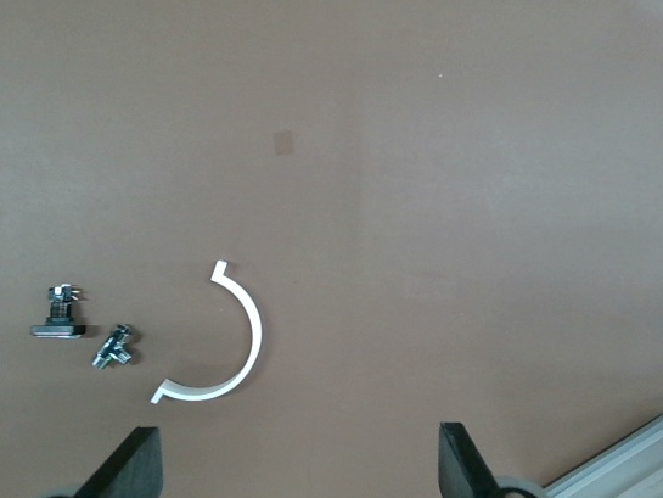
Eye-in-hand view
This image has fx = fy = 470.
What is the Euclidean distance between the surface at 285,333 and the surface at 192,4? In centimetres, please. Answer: 42.1 centimetres.
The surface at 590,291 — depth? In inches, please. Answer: 23.9 inches.
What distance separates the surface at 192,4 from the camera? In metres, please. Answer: 0.578 metres.
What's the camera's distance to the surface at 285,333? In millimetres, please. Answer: 595 millimetres.
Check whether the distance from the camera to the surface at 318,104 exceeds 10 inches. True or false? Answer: True.
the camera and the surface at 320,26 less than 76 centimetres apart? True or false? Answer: True.
